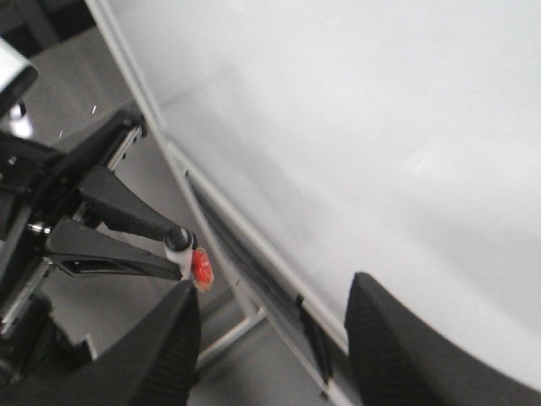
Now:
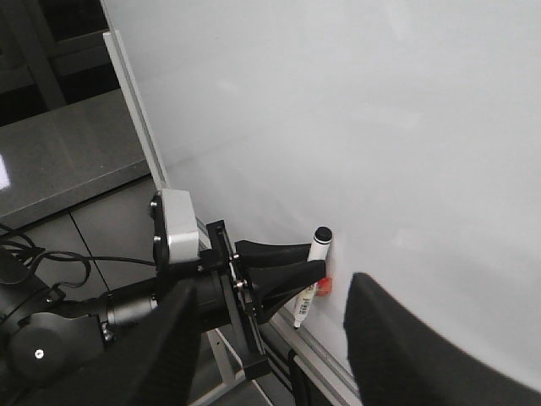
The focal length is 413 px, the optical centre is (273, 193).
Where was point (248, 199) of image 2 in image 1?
[236, 137]
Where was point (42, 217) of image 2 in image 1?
hidden
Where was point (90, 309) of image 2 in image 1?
moved
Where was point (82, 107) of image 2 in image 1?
[73, 45]
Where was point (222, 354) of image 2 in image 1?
[241, 291]
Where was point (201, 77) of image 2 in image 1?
out of view
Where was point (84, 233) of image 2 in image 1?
hidden
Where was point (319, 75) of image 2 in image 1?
out of view
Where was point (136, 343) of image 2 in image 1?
on the gripper
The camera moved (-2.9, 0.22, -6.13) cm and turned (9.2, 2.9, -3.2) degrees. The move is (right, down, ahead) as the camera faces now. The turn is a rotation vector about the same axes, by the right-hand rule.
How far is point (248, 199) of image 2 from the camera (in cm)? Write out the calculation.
Match in image 1: (236, 137)
Lens distortion: small
Without the rotation = (236, 137) rotated by (-9.2, -2.9, 3.2) degrees = (217, 201)
Disparity in x = 217 - 248 = -31 px
Pixels from centre = 217 - 273 = -56 px
Depth = (focal length * move right - pixels from centre * move ahead) / disparity = (413 * (-2.9) - (-56) * (-6.13)) / (-31) = (-1197.7 - 343.28) / (-31) = -1540.98 / (-31) = 49.7 cm
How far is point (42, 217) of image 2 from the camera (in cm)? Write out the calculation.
Match in image 1: hidden, so can't triangulate
Depth by eye ≈ 85.8 cm
